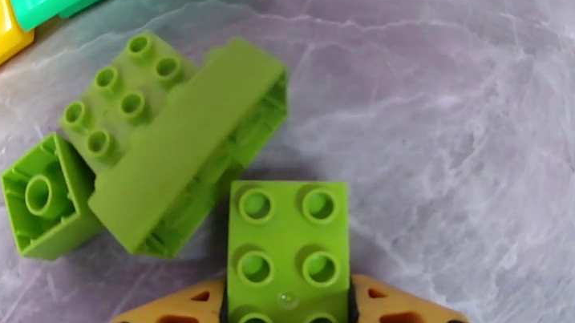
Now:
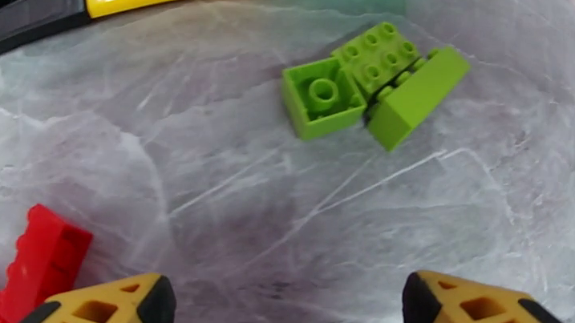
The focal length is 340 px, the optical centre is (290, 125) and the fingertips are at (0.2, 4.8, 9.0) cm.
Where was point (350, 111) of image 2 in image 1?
[62, 225]
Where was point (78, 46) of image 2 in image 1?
out of view
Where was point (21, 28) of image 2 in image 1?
out of view
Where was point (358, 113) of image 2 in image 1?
[78, 223]
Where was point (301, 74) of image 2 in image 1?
[16, 174]
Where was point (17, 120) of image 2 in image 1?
out of view
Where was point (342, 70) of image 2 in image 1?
[57, 154]
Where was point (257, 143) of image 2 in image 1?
[24, 262]
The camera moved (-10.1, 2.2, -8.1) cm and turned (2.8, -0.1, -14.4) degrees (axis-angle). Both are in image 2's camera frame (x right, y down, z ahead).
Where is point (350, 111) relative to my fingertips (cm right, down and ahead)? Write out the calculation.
In image 1: (62, 225)
Lens distortion: too large to triangulate
Estimated depth ≈ 15.7 cm
Right of the camera = (x - centre x) × depth / focal length = (350 - 290) × 15.7 / 340 = 2.8 cm
Down from the camera = (y - centre y) × depth / focal length = (111 - 125) × 15.7 / 340 = -0.6 cm
From the fingertips = (right, down, depth) - fingertips = (2.8, -0.6, 15.7) - (0.2, 4.8, 9.0) = (2.6, -5.4, 6.7) cm
Between the fingers? no
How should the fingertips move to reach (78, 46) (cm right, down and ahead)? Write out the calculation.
In image 1: out of view, so can't triangulate
Estimated depth ≈ 18.5 cm
Right of the camera ≈ -14.1 cm
Down from the camera ≈ -5.2 cm
From the fingertips = (right, down, depth) - fingertips = (-14.1, -5.2, 18.5) - (0.2, 4.8, 9.0) = (-14.3, -10.0, 9.5) cm
Between the fingers? no
